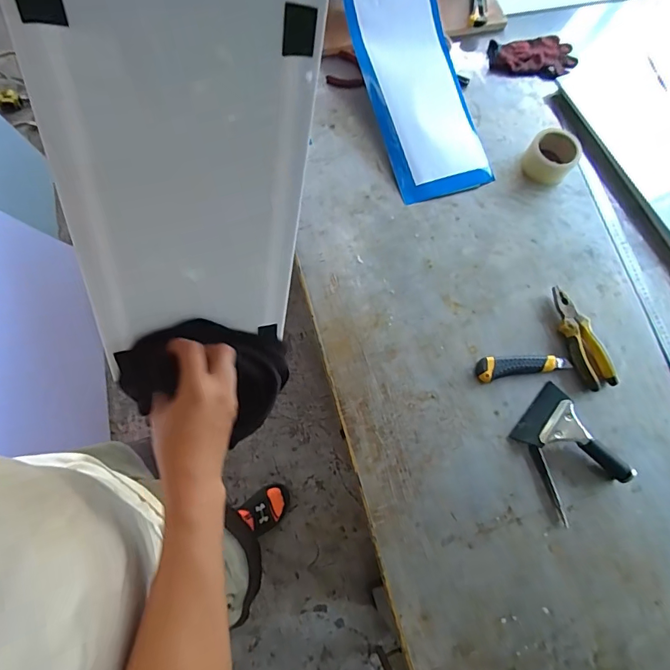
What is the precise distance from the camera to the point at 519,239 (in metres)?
0.86

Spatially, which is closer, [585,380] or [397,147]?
[585,380]

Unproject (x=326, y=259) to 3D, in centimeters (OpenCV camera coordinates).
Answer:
(-1.8, -14.1, 81.0)

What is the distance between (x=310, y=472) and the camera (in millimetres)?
1398

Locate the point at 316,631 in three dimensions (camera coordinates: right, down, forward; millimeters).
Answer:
(-57, 879, 1253)

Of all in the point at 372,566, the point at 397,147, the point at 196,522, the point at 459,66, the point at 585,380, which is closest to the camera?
the point at 196,522

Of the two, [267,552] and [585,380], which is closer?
[585,380]

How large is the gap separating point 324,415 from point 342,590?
528 mm

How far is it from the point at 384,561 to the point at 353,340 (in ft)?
1.17

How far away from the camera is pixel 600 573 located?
660mm

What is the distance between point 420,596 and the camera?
62.5 centimetres

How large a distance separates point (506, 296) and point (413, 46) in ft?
1.90

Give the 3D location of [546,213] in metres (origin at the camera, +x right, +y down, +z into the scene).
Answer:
(0.419, -0.240, 0.880)

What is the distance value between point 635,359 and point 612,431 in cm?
14.7

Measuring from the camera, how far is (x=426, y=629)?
0.61 metres

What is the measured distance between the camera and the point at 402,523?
2.169ft

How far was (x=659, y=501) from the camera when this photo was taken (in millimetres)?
701

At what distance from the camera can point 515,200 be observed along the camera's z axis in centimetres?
88.9

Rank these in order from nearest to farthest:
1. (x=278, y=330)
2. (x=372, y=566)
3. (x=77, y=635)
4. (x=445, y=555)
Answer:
(x=77, y=635)
(x=278, y=330)
(x=445, y=555)
(x=372, y=566)

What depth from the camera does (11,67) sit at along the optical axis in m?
1.79

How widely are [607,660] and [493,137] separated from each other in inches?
36.89

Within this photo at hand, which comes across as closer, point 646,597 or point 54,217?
point 646,597

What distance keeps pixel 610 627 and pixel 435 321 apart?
531mm
